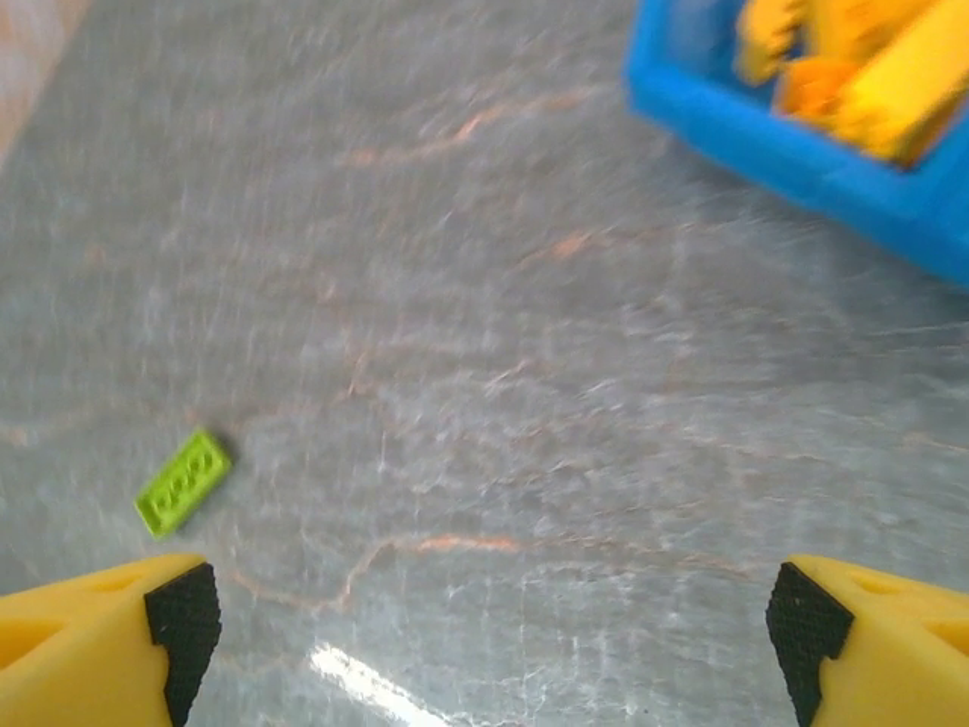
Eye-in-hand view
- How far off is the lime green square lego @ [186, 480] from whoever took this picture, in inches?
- 14in
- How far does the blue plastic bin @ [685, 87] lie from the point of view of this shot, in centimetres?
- 28cm
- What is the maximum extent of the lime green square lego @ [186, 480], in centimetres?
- 7cm
